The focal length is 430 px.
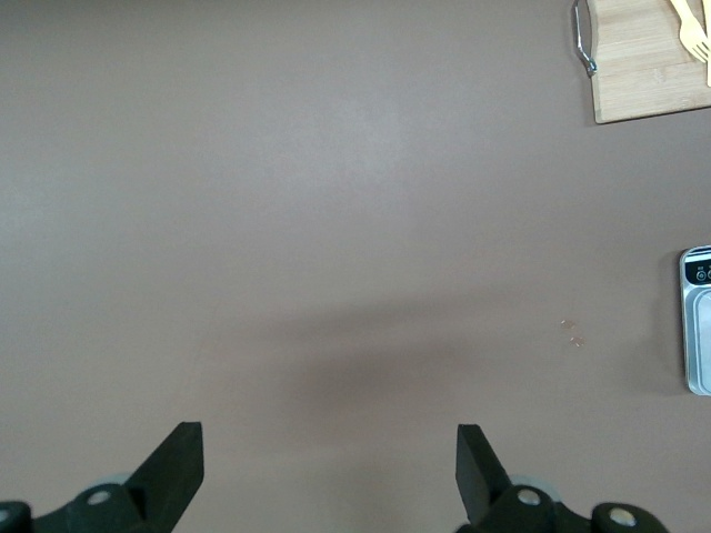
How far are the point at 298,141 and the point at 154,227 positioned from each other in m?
0.228

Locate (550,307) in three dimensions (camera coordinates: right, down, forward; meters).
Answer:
(0.262, 0.049, 0.586)

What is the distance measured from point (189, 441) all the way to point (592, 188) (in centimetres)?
58.2

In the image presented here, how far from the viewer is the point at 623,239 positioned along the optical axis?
1.872 feet

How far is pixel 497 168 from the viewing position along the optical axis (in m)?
0.563

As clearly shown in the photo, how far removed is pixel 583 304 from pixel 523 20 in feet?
1.240

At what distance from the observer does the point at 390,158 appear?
565 mm

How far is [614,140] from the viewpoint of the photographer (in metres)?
0.554

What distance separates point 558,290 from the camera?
583mm

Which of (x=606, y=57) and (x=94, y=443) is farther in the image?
(x=94, y=443)

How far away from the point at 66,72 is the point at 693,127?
32.22 inches

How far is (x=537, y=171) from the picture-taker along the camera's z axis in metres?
0.562

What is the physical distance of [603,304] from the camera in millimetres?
584

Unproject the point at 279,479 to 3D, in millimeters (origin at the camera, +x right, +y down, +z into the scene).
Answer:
(-117, 307, 632)

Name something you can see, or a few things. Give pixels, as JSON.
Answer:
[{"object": "scale", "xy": [698, 321]}]

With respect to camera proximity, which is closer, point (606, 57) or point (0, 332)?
point (606, 57)

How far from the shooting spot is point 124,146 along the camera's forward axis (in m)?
0.572

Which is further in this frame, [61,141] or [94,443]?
[94,443]
